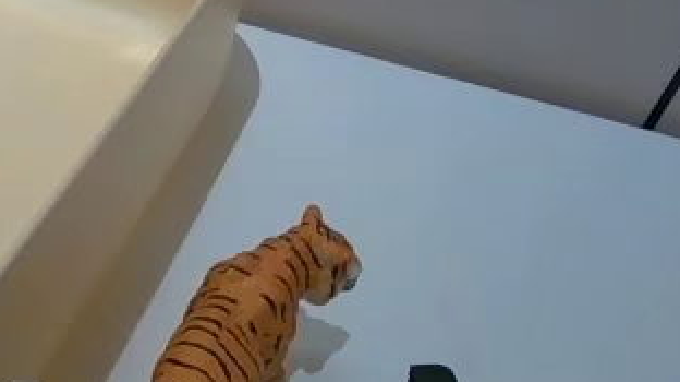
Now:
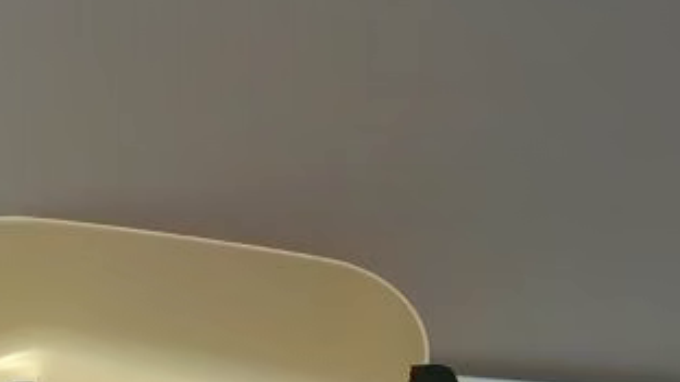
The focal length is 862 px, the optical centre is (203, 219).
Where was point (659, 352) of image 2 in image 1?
[509, 39]
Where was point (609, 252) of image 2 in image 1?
out of view
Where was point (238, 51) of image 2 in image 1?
out of view
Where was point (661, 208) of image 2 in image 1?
out of view
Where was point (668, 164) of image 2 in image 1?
out of view
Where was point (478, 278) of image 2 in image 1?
out of view
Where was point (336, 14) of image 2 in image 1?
out of view
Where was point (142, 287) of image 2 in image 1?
out of view
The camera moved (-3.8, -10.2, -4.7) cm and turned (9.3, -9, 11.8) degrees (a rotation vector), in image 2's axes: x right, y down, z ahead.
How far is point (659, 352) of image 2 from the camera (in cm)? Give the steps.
Same point in image 1: (509, 39)
Lens distortion: small
Corrected for the turn = (509, 39) rotated by (-9.3, 9, -11.8) degrees = (628, 99)
Parallax in y = 99 - 352 = -253 px
Pixels from centre = 99 - 219 = -120 px
Depth = (focal length × move down - pixels from centre × move ahead) / parallax = (862 × (-10.2) - (-120) × (-4.7)) / (-253) = (-8792.4 - 564) / (-253) = -9356.4 / (-253) = 37.0 cm
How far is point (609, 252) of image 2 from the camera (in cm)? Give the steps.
Same point in image 1: out of view, so can't triangulate
Depth by eye ≈ 33.6 cm
